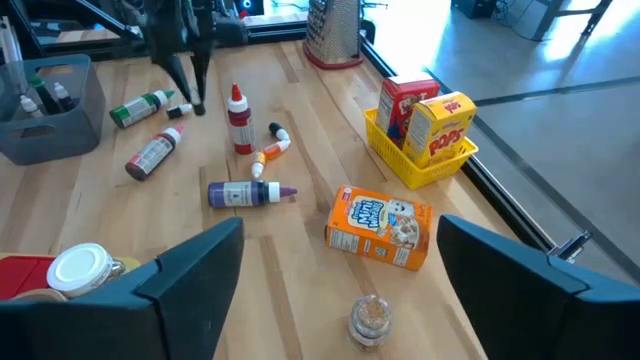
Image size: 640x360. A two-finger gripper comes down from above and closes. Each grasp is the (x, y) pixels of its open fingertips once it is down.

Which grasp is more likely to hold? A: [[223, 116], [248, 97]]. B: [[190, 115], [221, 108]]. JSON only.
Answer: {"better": "A", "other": "misses"}

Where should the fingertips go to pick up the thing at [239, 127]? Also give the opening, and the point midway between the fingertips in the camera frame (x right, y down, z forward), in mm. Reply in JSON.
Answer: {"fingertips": [[221, 110], [254, 106]], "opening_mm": 48, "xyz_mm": [-117, -101, 480]}

